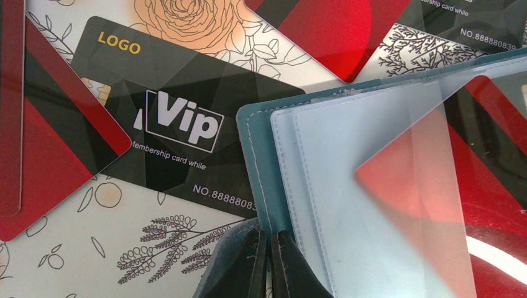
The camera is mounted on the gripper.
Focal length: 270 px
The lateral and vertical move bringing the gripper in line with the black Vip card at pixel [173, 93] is 1.4 inches to the left and 1.9 inches up.
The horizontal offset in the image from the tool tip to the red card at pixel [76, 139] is 2.7 inches to the left.
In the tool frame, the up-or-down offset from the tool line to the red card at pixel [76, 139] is 1.4 inches up.
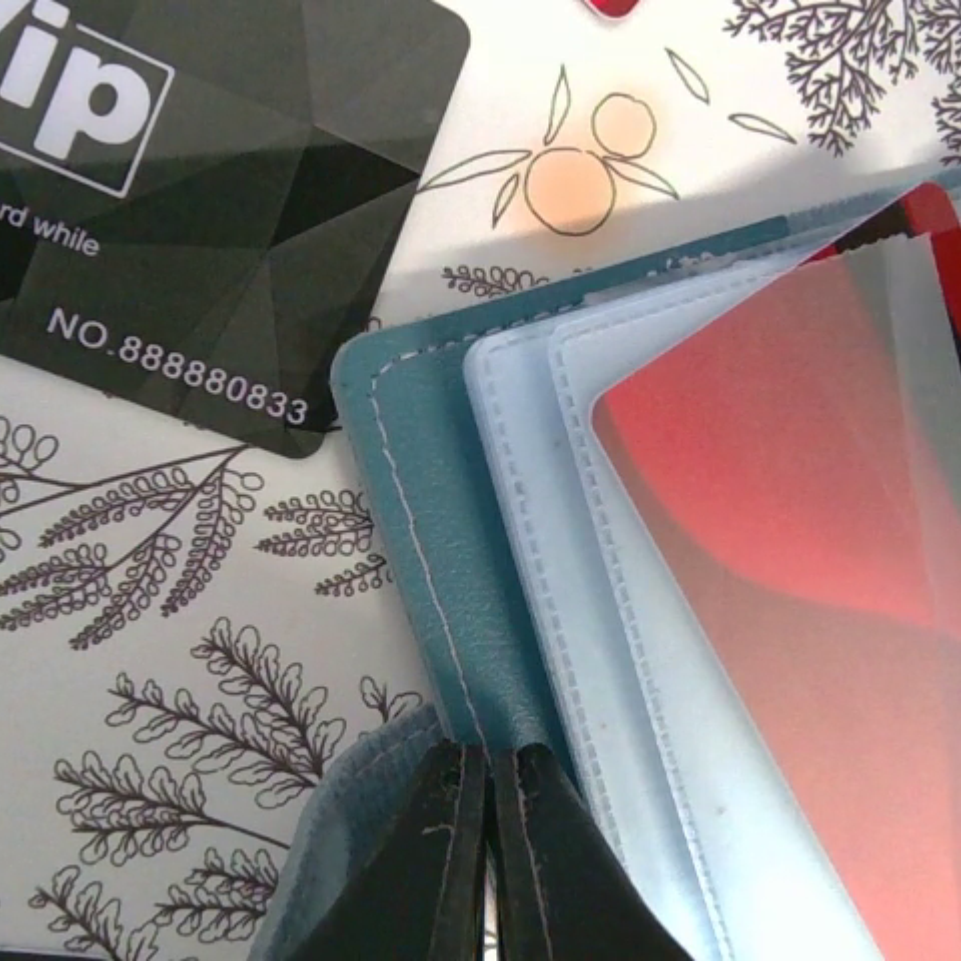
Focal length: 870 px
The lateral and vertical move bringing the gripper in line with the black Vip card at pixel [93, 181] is 1.6 inches to the left and 2.4 inches up.
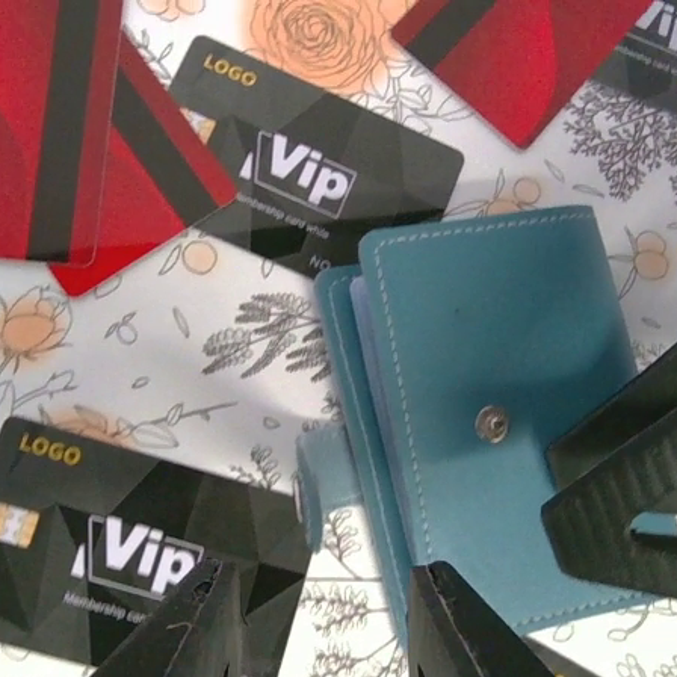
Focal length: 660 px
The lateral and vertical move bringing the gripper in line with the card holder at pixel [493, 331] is 1.6 inches to the right and 0.4 inches up.
